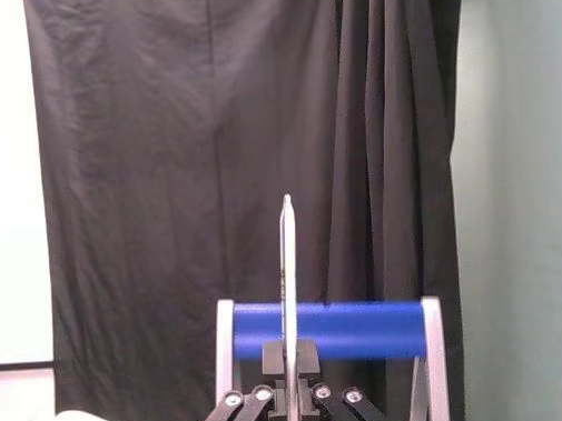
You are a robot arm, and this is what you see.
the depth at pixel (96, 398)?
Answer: 4.8 ft
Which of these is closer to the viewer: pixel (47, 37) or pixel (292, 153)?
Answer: pixel (292, 153)
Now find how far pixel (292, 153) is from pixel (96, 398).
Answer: 3.4 ft
